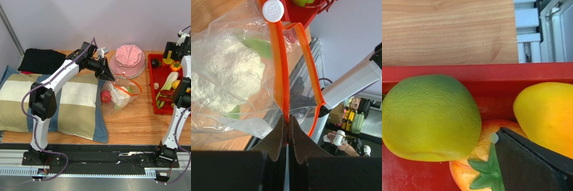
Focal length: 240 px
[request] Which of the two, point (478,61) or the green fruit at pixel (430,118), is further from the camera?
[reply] point (478,61)
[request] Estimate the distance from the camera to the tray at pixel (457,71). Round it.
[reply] approx. 19 cm
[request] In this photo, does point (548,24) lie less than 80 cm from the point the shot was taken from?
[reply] yes
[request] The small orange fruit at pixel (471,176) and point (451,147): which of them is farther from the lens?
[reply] the small orange fruit at pixel (471,176)
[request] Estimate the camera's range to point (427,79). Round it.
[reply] approx. 16 cm
